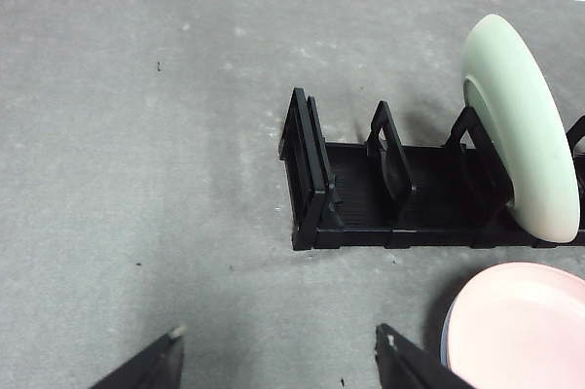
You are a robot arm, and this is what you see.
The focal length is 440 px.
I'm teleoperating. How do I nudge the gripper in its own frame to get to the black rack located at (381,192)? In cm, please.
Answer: 9.4 cm to the right / 3.9 cm down / 30.4 cm forward
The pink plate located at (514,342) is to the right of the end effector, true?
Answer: Yes
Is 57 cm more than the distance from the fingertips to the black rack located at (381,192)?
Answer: Yes
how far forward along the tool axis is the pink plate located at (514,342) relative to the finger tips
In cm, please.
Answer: 20.0 cm
